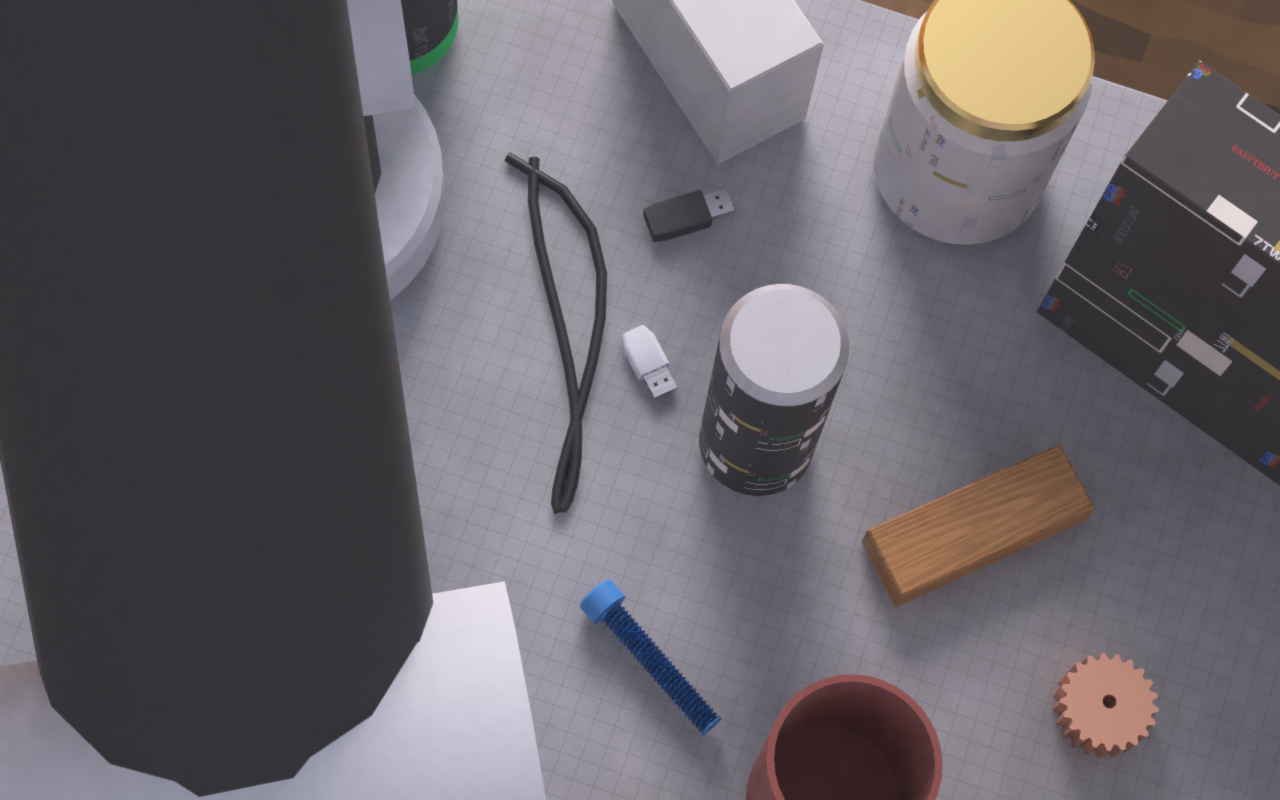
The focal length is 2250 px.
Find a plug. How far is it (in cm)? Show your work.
Position in the image: (648, 361)
Edge pixels: (632, 330), (666, 394)
Span in pixels = sqrt((666 - 632)**2 + (394 - 330)**2) = 72 px
Real span ~ 3.4 cm
Depth = focal length * real span / span in pixels = 2250 * 3.4 / 72 = 106.2 cm
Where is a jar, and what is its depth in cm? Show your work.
Position in the image: (982, 114)
Edge pixels: (894, 85), (1068, 141)
Span in pixels = sqrt((1068 - 894)**2 + (141 - 85)**2) = 183 px
Real span ~ 8.0 cm
Depth = focal length * real span / span in pixels = 2250 * 8.0 / 183 = 98.4 cm
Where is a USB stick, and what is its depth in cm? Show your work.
Position in the image: (686, 214)
Edge pixels: (647, 225), (730, 200)
Span in pixels = sqrt((730 - 647)**2 + (225 - 200)**2) = 87 px
Real span ~ 4.2 cm
Depth = focal length * real span / span in pixels = 2250 * 4.2 / 87 = 108.6 cm
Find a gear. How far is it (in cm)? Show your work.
Position in the image: (1118, 699)
Edge pixels: (1071, 740), (1142, 669)
Span in pixels = sqrt((1142 - 1071)**2 + (740 - 669)**2) = 100 px
Real span ~ 4.5 cm
Depth = focal length * real span / span in pixels = 2250 * 4.5 / 100 = 101.2 cm
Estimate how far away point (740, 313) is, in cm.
91.6
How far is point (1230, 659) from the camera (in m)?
1.015
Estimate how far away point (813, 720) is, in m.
0.977
